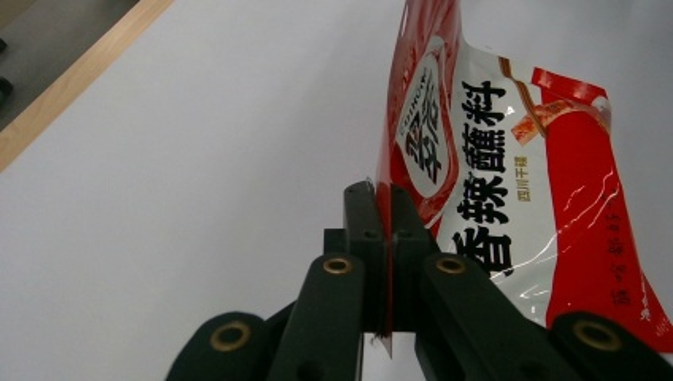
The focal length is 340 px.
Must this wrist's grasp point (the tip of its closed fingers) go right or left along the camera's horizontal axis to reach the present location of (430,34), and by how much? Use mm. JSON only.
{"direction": "right", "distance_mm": 28}

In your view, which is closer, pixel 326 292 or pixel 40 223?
pixel 326 292

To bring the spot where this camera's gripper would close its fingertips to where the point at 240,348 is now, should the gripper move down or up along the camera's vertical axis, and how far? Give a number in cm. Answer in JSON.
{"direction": "down", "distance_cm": 1.8}

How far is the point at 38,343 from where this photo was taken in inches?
8.64

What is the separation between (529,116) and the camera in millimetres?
225

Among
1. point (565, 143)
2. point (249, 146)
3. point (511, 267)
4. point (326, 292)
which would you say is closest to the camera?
point (326, 292)

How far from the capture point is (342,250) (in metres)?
0.088

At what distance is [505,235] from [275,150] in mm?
164

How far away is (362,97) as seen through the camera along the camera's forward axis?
0.869 feet

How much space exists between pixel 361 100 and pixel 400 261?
20.3 cm

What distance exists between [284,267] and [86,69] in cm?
35.3

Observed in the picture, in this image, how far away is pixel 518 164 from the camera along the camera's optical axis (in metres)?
0.212

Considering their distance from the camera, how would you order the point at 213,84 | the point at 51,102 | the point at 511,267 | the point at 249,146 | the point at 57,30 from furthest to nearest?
the point at 57,30 > the point at 51,102 > the point at 213,84 > the point at 249,146 > the point at 511,267

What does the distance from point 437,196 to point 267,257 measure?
0.365 feet

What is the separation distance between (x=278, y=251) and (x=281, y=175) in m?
0.056

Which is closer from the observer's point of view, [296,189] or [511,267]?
[511,267]

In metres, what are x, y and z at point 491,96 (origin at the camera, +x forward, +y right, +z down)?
(0.234, 0.107, -0.064)

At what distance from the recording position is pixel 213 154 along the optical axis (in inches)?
10.45

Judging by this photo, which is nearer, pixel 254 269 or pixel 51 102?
pixel 254 269

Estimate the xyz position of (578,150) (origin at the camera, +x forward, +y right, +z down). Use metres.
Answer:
(0.210, 0.150, -0.024)

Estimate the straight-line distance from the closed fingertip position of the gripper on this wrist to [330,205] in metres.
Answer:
0.115

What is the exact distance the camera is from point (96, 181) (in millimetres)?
275

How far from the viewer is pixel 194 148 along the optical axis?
0.273 meters

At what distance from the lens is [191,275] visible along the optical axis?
0.730ft

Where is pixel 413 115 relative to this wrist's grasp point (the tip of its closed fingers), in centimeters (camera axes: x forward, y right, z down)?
(2.1, 2.0, -3.6)

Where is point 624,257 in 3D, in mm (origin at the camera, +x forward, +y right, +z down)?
(180, 153, 36)

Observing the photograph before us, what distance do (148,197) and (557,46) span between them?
0.326 metres
